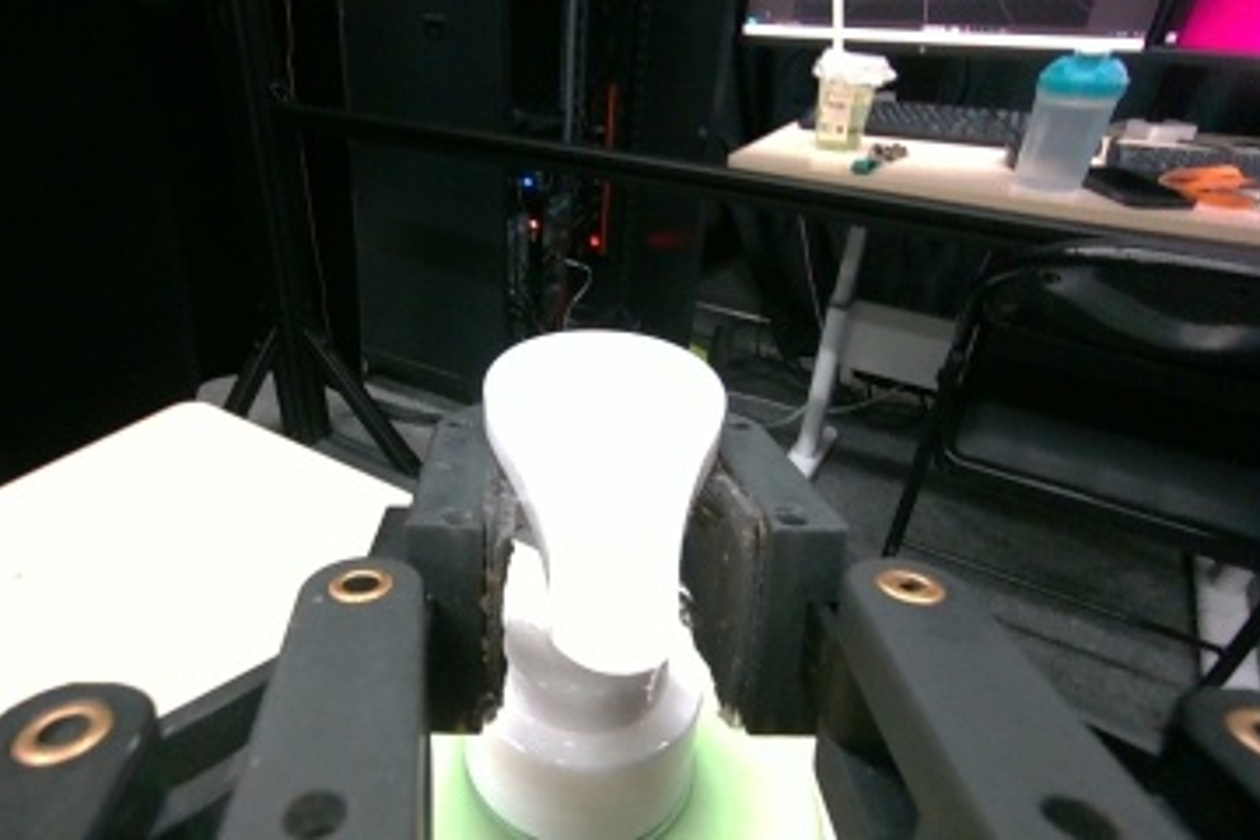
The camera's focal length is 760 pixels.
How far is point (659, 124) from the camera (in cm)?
177.3
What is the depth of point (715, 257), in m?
2.122
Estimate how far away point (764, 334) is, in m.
2.136
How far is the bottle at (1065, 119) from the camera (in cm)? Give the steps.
Real span ≈ 8.4 cm
Opposite edges: (1035, 106), (1102, 136)
Span in pixels = √((1102 − 1035)² + (136 − 106)²) = 73 px
Distance = focal length × real span ÷ span in pixels = 760 × 8.4 ÷ 73 = 87.5 cm
